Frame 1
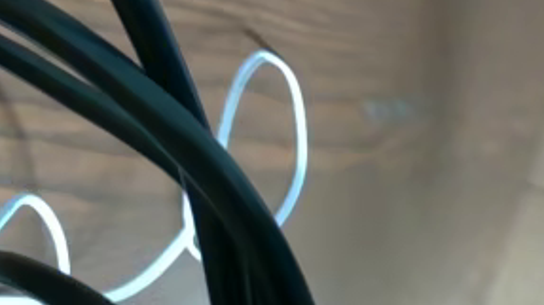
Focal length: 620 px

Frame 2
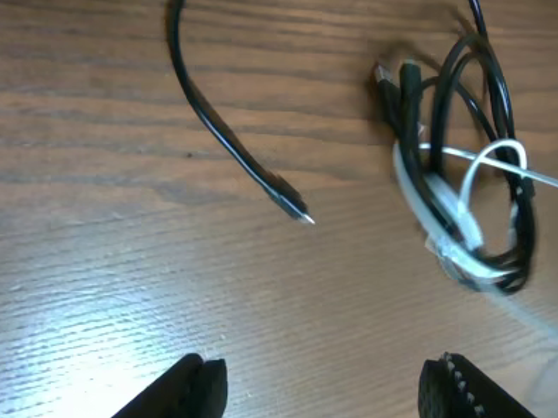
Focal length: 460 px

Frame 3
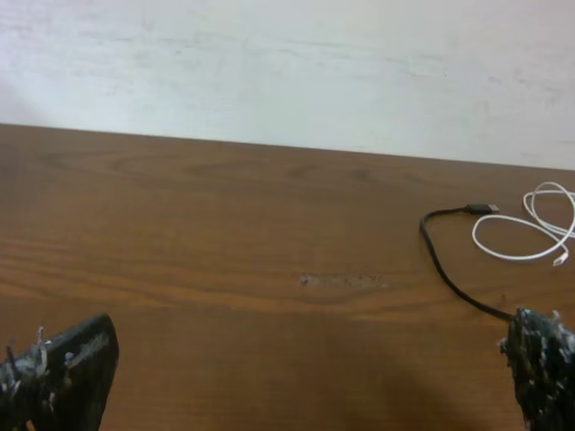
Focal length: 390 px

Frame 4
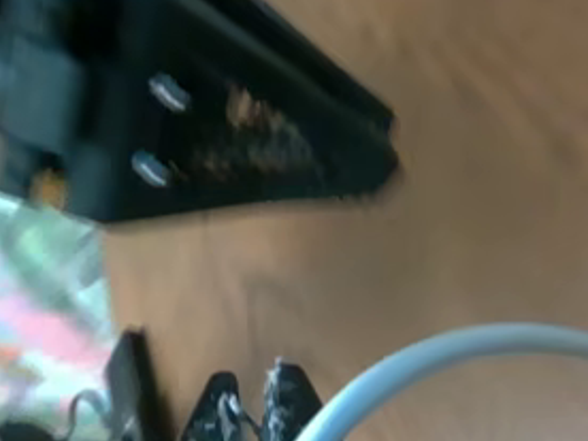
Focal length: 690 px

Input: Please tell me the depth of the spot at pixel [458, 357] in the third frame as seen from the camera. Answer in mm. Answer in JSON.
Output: {"answer_mm": 297}
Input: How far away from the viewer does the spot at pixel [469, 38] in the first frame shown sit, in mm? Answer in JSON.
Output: {"answer_mm": 527}
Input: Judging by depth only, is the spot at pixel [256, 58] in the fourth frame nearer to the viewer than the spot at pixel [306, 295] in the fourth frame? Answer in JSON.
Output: {"answer": true}
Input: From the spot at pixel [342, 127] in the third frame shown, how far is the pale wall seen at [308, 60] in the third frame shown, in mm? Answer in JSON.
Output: {"answer_mm": 113}
